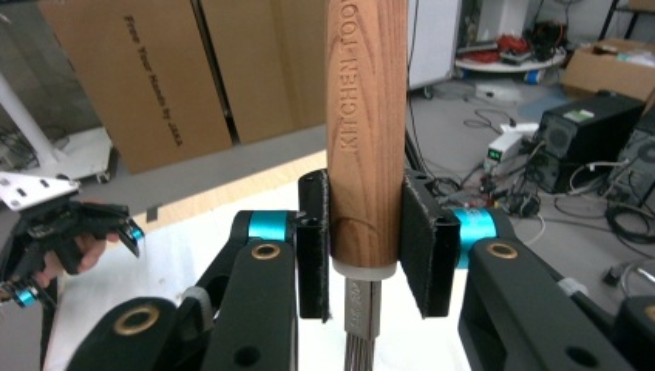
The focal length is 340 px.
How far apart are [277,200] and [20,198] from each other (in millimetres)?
371

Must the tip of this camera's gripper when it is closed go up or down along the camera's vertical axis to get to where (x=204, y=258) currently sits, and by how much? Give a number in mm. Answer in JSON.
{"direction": "down", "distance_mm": 113}

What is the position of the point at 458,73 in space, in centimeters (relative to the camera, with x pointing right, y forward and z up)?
(103.3, 264.0, 88.0)

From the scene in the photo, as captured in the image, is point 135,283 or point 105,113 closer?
point 135,283

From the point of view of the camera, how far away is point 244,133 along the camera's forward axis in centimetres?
211.7

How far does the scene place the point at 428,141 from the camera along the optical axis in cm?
197.2

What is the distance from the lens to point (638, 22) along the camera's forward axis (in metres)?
2.11

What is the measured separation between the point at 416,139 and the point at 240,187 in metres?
1.48

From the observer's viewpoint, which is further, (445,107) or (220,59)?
(445,107)

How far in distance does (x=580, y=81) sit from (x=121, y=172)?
291.6 cm

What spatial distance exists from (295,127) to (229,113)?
0.44 meters

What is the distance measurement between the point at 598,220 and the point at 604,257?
207mm

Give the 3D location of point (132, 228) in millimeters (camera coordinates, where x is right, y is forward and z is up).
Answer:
(-249, 426, -55)

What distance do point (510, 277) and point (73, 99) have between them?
2923 millimetres

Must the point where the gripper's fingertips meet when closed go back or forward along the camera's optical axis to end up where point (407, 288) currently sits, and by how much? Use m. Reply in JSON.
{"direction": "forward", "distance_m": 0.333}

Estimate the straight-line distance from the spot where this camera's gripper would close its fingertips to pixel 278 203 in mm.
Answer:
536

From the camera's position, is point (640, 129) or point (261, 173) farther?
point (640, 129)

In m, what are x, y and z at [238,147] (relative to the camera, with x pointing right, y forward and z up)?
(-0.563, 2.139, 0.238)

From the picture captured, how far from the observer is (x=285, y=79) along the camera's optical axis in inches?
79.85

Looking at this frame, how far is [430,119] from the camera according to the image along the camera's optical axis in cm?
217.6

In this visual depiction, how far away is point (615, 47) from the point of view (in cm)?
205.5

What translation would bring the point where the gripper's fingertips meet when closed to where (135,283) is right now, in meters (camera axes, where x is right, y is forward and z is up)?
(-0.307, 0.407, -0.147)

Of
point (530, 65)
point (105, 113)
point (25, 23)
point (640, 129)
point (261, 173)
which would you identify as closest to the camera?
point (261, 173)

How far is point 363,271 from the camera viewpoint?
0.10m

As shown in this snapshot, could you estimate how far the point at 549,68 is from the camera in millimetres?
2482

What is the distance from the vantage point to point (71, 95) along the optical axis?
227.9 centimetres

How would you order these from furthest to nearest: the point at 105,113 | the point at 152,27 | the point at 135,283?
the point at 105,113, the point at 152,27, the point at 135,283
